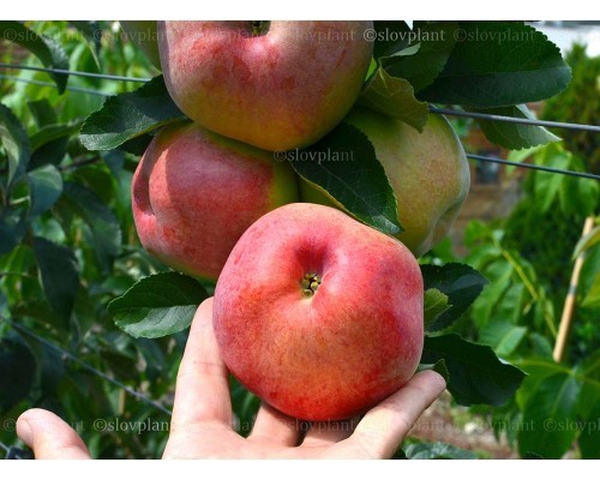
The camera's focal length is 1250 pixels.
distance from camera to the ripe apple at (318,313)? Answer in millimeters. ~490 millimeters
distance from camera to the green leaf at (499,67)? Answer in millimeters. ~549 millimeters
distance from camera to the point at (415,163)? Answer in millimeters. ~535 millimeters
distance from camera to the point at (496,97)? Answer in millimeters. ~547 millimeters
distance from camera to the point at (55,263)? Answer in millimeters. ~808 millimeters
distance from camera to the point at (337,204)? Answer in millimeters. ~522 millimeters
